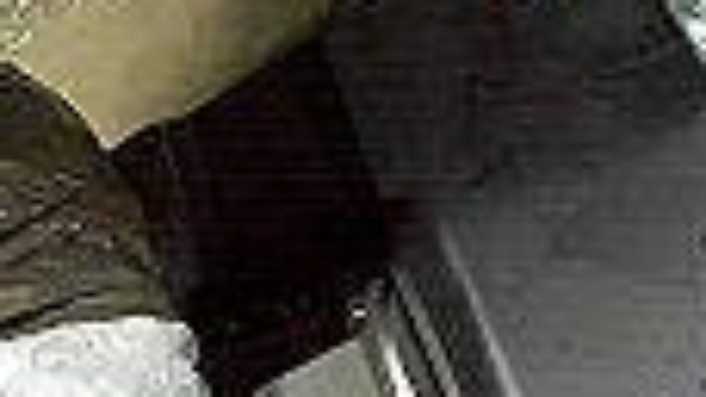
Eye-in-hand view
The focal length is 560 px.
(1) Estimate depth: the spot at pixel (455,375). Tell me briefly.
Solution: The depth of the spot at pixel (455,375) is 40.2 cm.
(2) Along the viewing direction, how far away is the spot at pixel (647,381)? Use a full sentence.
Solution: The spot at pixel (647,381) has a depth from the camera of 36.9 cm.
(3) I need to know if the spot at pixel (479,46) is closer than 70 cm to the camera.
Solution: Yes
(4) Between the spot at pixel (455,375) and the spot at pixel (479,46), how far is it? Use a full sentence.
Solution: The estimated distance from the spot at pixel (455,375) to the spot at pixel (479,46) is 23.8 cm.
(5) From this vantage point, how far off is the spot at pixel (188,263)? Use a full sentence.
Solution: From where the picture was taken, the spot at pixel (188,263) is about 52.4 cm away.
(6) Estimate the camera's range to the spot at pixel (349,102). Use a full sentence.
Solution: The camera sees the spot at pixel (349,102) at a depth of 45.5 cm.
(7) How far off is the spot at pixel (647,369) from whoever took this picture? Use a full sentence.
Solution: The depth at the spot at pixel (647,369) is 36.9 cm.
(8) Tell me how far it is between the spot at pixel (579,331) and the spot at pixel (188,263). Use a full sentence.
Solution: The spot at pixel (579,331) and the spot at pixel (188,263) are 33.8 cm apart.
